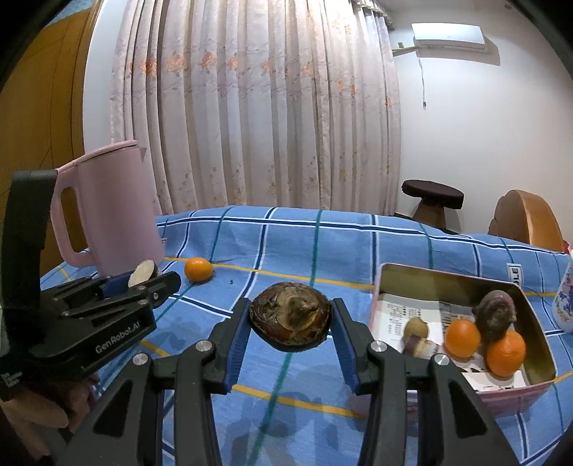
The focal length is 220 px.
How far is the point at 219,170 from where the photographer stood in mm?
932

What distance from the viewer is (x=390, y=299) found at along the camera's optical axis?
231 mm

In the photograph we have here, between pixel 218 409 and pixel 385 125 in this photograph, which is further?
pixel 385 125

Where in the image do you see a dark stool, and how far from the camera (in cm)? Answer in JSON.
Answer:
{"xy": [432, 201], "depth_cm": 156.6}

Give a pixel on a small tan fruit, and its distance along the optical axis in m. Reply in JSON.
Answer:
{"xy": [415, 328], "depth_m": 0.165}

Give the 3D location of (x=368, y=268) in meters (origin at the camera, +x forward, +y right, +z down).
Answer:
(0.261, 0.099, 0.026)

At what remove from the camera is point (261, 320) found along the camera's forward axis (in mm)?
106

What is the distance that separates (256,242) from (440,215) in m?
1.921

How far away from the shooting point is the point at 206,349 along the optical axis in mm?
71

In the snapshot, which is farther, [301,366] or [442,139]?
[442,139]

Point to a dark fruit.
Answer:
(496, 317)

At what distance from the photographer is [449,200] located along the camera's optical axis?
1446mm

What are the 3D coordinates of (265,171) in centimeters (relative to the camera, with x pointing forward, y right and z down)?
(113.4, -12.6, -40.9)

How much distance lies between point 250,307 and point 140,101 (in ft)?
3.090

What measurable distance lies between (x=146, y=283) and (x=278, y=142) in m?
1.162

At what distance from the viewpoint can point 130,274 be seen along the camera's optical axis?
0.159m

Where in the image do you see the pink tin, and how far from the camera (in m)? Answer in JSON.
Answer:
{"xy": [451, 283], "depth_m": 0.197}

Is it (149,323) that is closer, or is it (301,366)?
(149,323)

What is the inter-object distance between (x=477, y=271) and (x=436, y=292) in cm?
7.9

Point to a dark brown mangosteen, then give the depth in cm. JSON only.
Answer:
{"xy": [290, 315], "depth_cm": 10.4}

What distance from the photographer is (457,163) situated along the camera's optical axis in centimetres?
164.2

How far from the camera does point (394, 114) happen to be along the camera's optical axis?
1759 millimetres
